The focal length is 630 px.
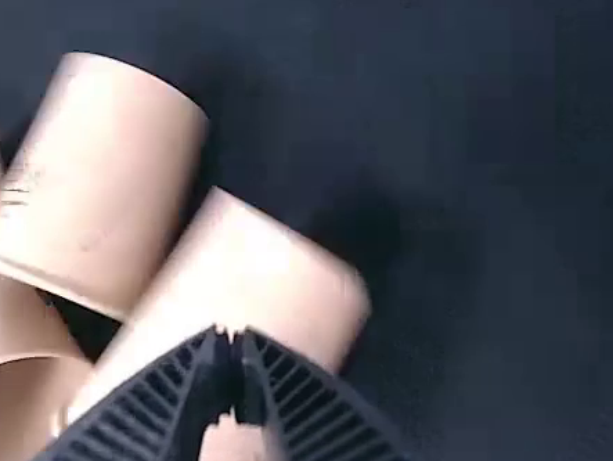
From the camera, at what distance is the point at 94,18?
30.0 cm

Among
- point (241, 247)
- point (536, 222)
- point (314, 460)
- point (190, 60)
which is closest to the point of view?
point (314, 460)

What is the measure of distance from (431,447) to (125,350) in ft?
0.34

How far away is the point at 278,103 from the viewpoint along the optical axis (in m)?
0.26

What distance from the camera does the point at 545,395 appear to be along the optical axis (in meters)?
0.20

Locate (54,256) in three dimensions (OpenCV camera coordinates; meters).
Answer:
(-0.082, 0.009, 0.200)

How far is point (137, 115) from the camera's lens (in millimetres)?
218

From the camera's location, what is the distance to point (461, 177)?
8.81 inches

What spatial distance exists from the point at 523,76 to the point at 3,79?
245 millimetres

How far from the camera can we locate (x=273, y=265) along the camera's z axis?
0.592 feet

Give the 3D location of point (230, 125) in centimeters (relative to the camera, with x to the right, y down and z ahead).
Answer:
(-3.2, -4.4, 26.1)

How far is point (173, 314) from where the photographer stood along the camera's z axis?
182mm

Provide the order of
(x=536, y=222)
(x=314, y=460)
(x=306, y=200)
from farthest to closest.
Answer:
(x=306, y=200) → (x=536, y=222) → (x=314, y=460)

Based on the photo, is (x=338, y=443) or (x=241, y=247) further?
(x=241, y=247)

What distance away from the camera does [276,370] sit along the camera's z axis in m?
0.11

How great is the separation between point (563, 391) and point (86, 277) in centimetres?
15.5

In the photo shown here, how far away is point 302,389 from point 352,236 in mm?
128

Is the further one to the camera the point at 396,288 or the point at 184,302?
the point at 396,288

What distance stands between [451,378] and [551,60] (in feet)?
0.37

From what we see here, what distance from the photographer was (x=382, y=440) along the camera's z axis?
0.10 m

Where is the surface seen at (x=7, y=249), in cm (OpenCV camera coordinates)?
(-9.7, 0.6, 19.8)

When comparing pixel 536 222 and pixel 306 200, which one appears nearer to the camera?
pixel 536 222

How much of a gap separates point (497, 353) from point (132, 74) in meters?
0.15
